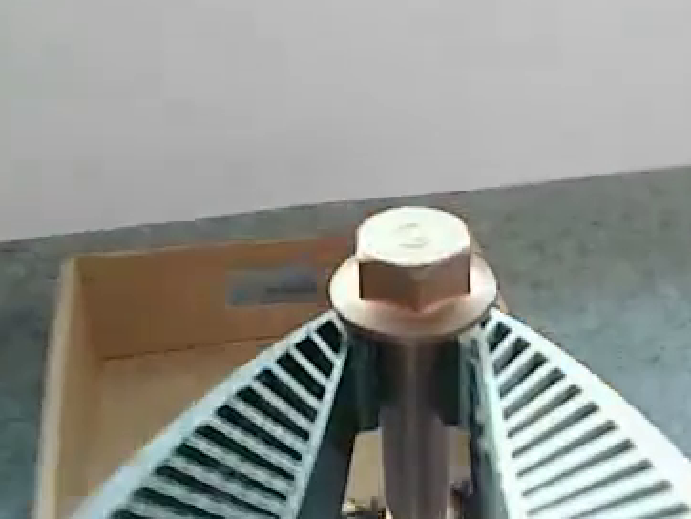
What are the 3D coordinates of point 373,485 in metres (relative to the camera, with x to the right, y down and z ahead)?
(0.012, 0.093, 0.370)

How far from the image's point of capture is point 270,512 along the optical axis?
0.090 m

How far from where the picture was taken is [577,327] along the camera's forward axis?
0.460m

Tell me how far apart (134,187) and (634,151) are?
1.025 ft

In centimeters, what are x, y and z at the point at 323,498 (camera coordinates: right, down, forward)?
(-0.2, 2.7, 10.2)

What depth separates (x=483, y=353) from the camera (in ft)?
0.356

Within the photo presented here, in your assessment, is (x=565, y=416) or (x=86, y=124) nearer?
(x=565, y=416)

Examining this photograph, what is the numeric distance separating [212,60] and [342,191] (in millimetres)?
118

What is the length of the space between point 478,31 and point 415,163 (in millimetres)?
92

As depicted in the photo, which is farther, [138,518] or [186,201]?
[186,201]

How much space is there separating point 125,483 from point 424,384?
0.139ft

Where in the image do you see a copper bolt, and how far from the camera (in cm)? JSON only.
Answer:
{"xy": [411, 269], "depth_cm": 11.2}

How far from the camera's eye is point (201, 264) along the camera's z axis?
1.305ft

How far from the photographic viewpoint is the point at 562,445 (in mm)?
93

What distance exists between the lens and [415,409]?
12.2 centimetres

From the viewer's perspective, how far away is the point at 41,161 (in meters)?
0.463

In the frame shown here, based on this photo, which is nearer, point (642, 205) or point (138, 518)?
point (138, 518)

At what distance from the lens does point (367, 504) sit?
0.360m
